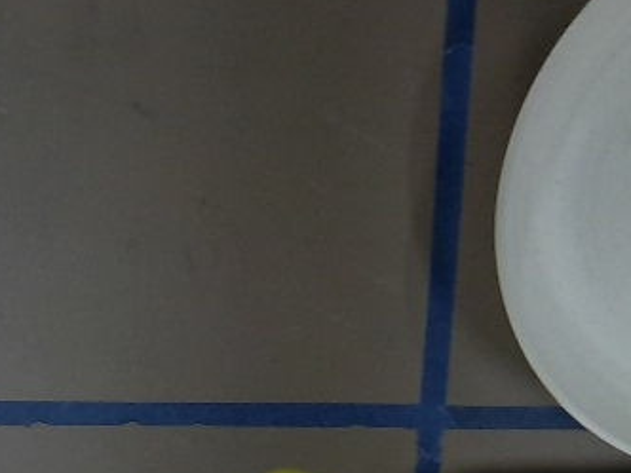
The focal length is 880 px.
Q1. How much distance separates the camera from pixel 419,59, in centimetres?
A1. The depth is 31.0 centimetres.

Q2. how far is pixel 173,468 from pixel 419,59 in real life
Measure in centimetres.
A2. Estimated: 17.5 centimetres.

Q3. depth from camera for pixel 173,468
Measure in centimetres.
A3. The camera is 33.4 centimetres from pixel 173,468.

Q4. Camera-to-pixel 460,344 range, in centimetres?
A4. It's 33.5 centimetres away.

